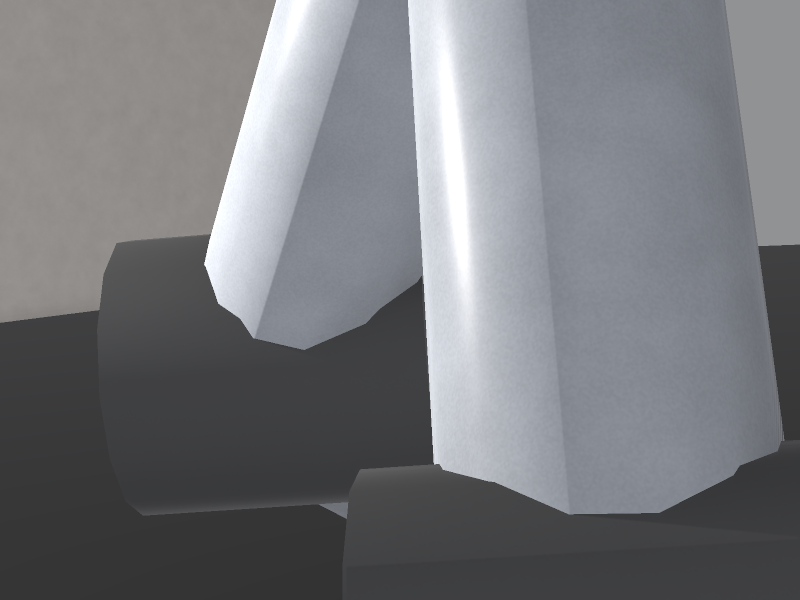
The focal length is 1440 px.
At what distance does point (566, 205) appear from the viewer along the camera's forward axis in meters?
0.285

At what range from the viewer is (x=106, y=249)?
4.252 m

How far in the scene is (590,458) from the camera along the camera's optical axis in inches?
10.58

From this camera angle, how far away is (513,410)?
278 mm

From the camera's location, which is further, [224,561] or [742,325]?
[224,561]

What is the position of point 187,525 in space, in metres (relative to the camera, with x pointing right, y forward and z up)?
(-0.172, 1.166, -0.183)

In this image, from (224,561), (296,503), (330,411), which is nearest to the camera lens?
(330,411)

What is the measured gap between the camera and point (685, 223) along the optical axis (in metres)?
0.286

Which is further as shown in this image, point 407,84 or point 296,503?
point 296,503

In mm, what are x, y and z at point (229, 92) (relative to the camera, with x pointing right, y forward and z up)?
(-540, 4563, 657)

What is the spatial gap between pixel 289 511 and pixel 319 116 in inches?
31.97

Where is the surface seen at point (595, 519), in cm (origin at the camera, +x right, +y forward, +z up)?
(3.6, 26.4, -4.0)

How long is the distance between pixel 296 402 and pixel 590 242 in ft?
0.609

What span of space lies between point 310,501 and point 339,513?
1.69 inches

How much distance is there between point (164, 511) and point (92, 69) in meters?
3.898

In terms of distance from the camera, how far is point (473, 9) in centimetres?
30.7

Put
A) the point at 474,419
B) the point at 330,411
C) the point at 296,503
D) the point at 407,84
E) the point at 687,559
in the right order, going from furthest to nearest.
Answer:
1. the point at 296,503
2. the point at 330,411
3. the point at 407,84
4. the point at 474,419
5. the point at 687,559

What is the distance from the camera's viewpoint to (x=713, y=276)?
0.285m

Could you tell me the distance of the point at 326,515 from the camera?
1161 mm

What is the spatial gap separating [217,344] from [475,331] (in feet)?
0.582

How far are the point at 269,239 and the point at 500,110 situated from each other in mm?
152

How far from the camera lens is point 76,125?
13.732 ft
